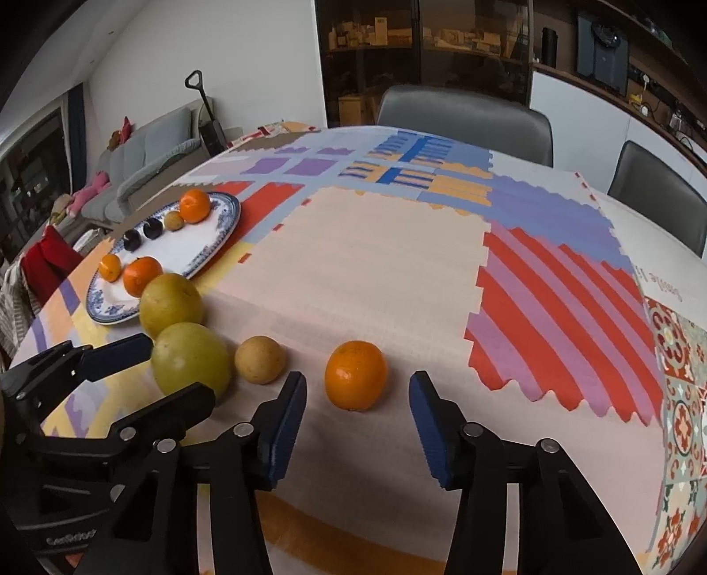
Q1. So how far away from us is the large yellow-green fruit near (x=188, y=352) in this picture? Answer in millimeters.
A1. 114 millimeters

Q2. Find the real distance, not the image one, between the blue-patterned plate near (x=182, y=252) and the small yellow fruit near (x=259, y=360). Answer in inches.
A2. 7.3 inches

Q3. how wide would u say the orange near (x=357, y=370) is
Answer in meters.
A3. 0.028 meters

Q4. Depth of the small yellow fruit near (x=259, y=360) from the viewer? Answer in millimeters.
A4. 131 millimeters

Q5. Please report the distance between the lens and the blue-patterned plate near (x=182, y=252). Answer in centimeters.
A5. 23.5 centimeters

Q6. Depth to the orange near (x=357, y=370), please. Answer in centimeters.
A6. 11.9 centimeters

